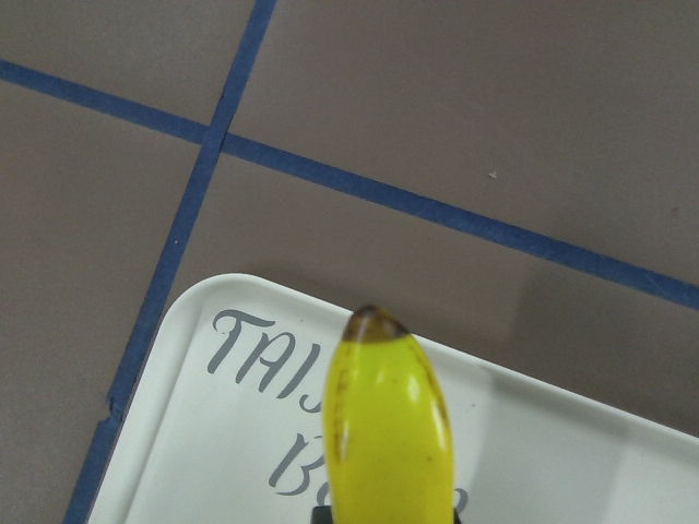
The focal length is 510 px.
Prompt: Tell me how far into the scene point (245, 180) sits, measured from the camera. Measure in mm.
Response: Approximately 237 mm.

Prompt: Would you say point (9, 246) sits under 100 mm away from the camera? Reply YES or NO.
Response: NO.

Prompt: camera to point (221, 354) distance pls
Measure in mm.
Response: Approximately 228 mm.

